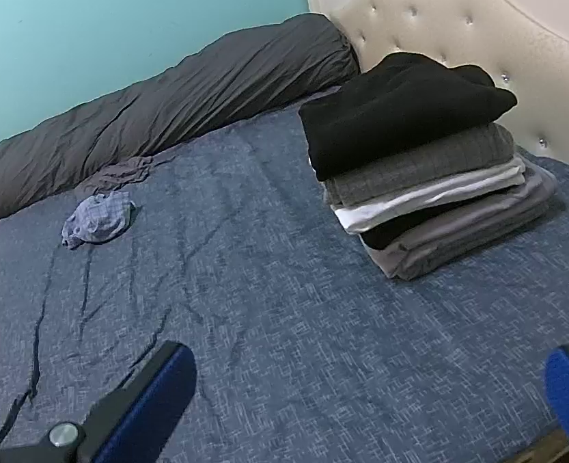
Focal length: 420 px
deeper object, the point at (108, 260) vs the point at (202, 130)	the point at (202, 130)
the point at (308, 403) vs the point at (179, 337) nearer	the point at (308, 403)
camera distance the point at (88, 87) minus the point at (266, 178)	44.6 cm
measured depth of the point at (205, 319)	62.2 cm
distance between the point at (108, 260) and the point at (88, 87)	87.5 cm
